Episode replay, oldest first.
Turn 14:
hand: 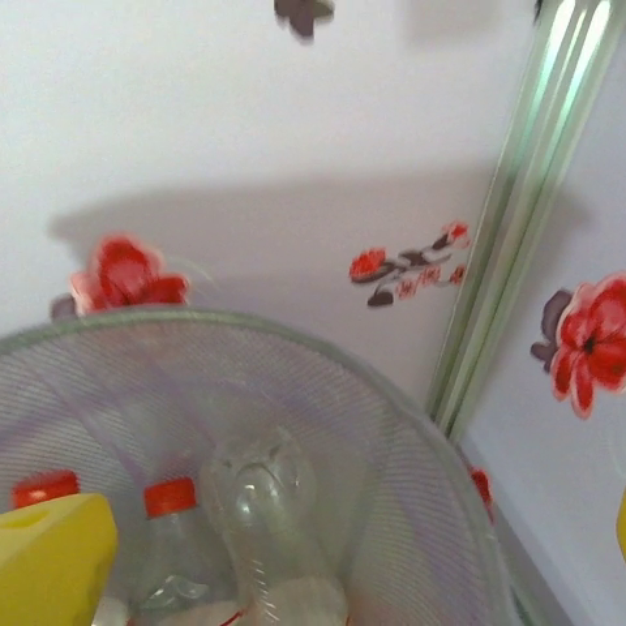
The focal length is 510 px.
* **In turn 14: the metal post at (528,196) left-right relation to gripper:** right
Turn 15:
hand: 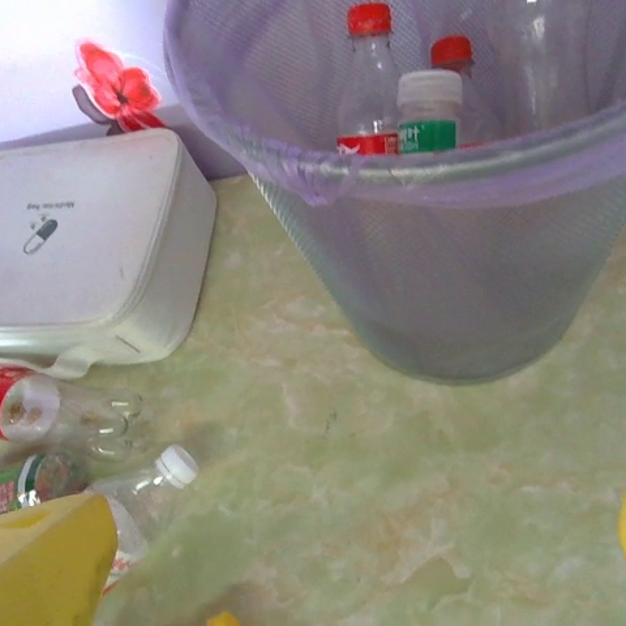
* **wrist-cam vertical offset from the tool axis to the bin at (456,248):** up by 0.3 centimetres
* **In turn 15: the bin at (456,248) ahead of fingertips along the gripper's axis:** 15.1 centimetres
